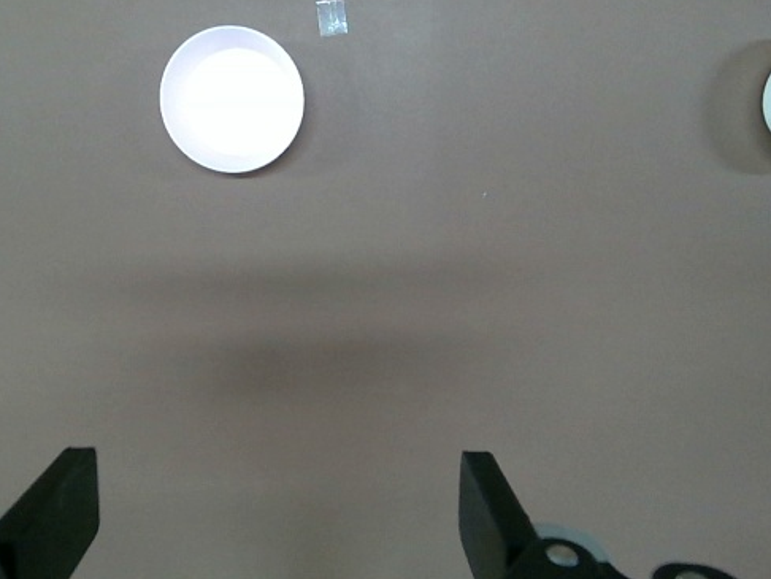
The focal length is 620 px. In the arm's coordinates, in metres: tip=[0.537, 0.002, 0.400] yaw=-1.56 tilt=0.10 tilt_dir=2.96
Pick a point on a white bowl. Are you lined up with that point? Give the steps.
White bowl: pixel (232, 100)
Going straight down, the gripper lands at: (317, 217)
Offset right in the image ≈ -0.073 m
Offset up in the image ≈ 0.107 m
Image right, in the arm's axes = (cos(yaw), sin(yaw)) = (cos(-1.56), sin(-1.56)) = (0.011, -1.000)
Image up, in the arm's axes = (-sin(yaw), cos(yaw)) = (1.000, 0.011)
Move = offset right × image right + offset up × image up = -0.073 × (0.011, -1.000) + 0.107 × (1.000, 0.011) = (0.106, 0.074) m
New position = tip + move = (0.537, 0.002) + (0.106, 0.074) = (0.643, 0.076) m
Distance to move = √(0.106² + 0.074²) = 0.129 m
Lined up (within 0.02 m)? 0.129 ≥ 0.02, so no
